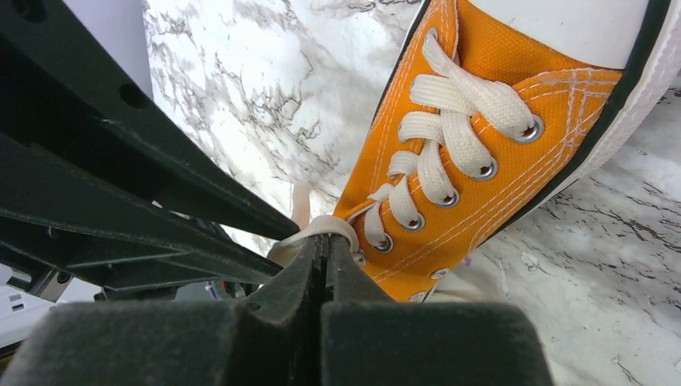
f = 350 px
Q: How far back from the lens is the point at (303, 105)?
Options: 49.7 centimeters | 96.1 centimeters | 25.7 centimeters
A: 25.7 centimeters
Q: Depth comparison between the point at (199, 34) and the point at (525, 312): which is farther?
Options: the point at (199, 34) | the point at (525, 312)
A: the point at (199, 34)
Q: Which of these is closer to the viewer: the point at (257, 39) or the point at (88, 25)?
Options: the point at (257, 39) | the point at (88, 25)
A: the point at (257, 39)
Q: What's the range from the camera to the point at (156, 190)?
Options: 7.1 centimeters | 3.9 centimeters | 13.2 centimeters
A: 13.2 centimeters
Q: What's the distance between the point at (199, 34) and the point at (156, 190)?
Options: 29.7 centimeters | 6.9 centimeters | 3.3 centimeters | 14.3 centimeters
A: 29.7 centimeters
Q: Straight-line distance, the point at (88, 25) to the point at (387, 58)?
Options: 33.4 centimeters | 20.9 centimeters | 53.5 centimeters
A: 53.5 centimeters
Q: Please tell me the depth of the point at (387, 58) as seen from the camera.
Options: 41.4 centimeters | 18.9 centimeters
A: 18.9 centimeters
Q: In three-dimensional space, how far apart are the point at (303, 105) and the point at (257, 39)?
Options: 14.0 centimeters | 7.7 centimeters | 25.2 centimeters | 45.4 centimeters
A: 7.7 centimeters
